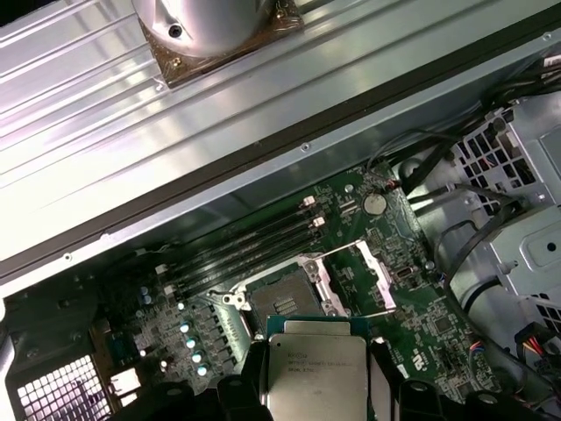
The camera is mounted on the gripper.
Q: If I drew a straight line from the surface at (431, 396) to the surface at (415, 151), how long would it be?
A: 276 mm.
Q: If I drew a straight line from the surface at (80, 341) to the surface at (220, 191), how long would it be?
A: 191 mm.
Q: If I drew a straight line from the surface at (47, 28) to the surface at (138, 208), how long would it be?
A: 352 mm.
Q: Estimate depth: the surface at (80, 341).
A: 271 mm.
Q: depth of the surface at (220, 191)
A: 180 mm.
